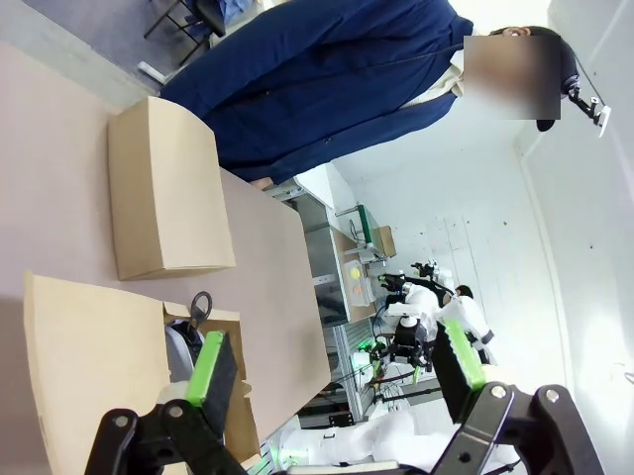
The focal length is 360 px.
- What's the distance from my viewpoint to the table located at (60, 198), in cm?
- About 35.7 centimeters
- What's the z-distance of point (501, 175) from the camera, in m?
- About 3.672 meters
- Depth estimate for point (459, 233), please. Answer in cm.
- About 369.1 centimeters
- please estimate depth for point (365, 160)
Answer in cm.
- About 405.3 centimeters
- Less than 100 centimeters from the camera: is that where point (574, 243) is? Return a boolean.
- False
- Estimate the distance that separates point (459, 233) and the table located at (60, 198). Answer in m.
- About 3.814 meters
